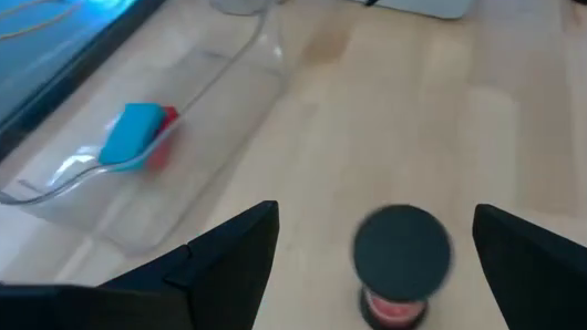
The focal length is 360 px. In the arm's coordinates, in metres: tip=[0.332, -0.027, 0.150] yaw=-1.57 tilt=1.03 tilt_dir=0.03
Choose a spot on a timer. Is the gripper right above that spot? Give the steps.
Timer: pixel (402, 263)
Where the gripper would land: (371, 284)
Error right in the picture: about 0.014 m
Error up in the picture: about 0.009 m
Picture right, in the arm's axes = (cos(yaw), sin(yaw)) = (cos(-1.57), sin(-1.57)) = (0.001, -1.000)
Picture up, in the arm's axes = (-sin(yaw), cos(yaw)) = (1.000, 0.001)
Move = error right * picture right + error up * picture up = 0.014 * (0.001, -1.000) + 0.009 * (1.000, 0.001) = (0.009, -0.014) m
Target = tip + move = (0.332, -0.027) + (0.009, -0.014) = (0.341, -0.041) m
Distance to move = sqrt(0.009^2 + (-0.014)^2) = 0.017 m
Lined up (within 0.02 m)? 0.017 < 0.02, so yes
